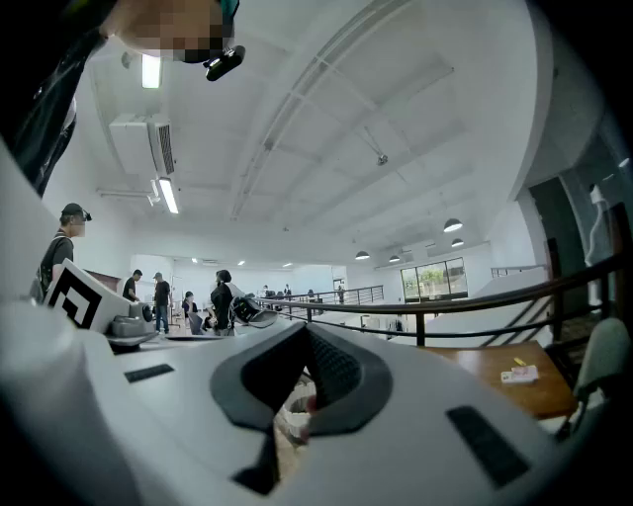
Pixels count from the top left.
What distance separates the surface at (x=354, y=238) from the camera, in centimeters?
632 cm
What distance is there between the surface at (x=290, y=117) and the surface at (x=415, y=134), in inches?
91 in
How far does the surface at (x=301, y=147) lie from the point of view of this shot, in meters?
2.35 m
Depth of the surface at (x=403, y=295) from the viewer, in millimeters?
6351 mm
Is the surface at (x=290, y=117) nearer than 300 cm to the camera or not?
Yes
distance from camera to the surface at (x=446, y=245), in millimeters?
4981 mm
